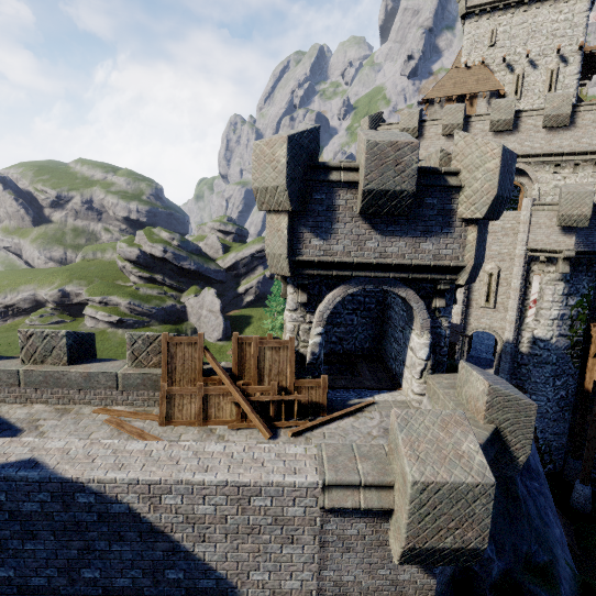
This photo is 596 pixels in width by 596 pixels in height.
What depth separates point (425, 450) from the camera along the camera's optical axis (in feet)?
19.3

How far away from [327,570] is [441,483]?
2.87m

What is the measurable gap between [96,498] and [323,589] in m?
4.36

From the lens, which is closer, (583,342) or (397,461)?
(397,461)

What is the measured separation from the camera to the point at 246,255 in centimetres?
6642

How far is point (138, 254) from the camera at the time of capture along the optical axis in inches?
2372

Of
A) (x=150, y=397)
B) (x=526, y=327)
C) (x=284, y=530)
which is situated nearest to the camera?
(x=284, y=530)

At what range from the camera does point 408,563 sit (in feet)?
19.8

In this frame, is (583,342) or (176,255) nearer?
(583,342)

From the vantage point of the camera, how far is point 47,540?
637 cm

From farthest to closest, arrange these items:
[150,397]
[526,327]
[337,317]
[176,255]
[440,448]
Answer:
[176,255] → [526,327] → [337,317] → [150,397] → [440,448]

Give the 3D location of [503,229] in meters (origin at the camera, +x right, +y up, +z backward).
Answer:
(12.26, 4.15, -20.67)

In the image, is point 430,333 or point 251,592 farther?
point 430,333

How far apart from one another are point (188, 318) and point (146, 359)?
176 feet

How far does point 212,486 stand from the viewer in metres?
6.17

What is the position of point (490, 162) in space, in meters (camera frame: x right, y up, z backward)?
(4.83, 3.41, -8.57)

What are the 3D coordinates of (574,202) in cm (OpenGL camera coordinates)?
(1446, 500, -1795)

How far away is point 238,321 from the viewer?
63.3 metres

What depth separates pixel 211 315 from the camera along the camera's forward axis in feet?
194

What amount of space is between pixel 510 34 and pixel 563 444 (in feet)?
115

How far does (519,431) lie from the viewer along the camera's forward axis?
8.02 meters

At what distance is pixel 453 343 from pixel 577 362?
14.0 meters

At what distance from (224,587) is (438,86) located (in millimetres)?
40460
